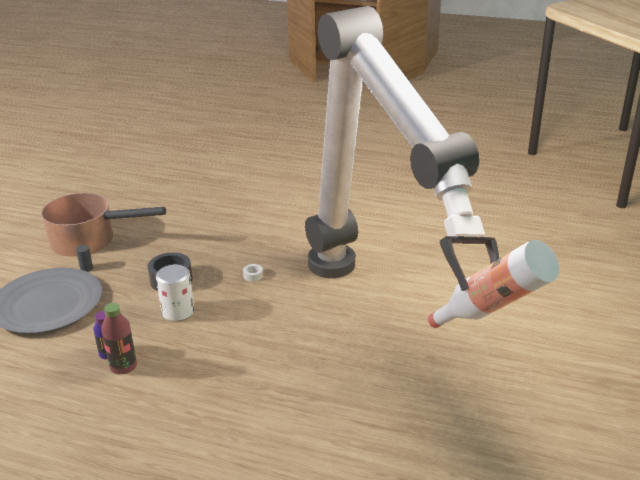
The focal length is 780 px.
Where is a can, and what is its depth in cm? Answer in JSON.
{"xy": [175, 292], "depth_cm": 172.3}
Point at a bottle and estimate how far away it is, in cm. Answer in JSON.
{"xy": [118, 340], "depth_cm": 157.5}
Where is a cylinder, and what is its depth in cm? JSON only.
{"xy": [84, 258], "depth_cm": 192.2}
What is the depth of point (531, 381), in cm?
158.2
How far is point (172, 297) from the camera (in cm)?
172.9
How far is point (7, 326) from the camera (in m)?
1.738
